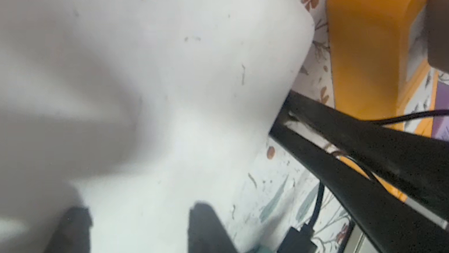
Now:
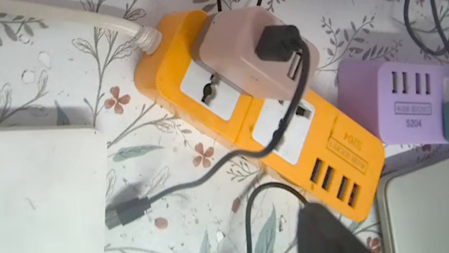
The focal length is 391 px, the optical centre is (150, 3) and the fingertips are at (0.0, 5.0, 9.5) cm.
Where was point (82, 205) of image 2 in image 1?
[266, 106]
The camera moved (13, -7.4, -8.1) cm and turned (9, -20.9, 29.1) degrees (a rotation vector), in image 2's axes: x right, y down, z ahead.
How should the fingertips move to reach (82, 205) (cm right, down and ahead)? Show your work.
Match in image 1: (266, 106)
Lens distortion: small
With the camera's turn undone = (266, 106) rotated by (-9, 20.9, -29.1) degrees = (523, 72)
Shift in x = 523 - 82 = 441 px
Pixels from centre = 523 - 150 = 373 px
Depth = (focal length · move right - pixels from centre · move ahead) / shift = (391 · 13 - 373 · (-8.1)) / 441 = (5083 - (-3021.3)) / 441 = 8104.3 / 441 = 18.4 cm
Right of the camera ≈ -3.2 cm
Down from the camera ≈ 8.9 cm
Offset = (right, down, depth) - fingertips = (-3.2, 8.9, 18.4) - (0.0, 5.0, 9.5) = (-3.2, 3.9, 8.9) cm
Between the fingers? no
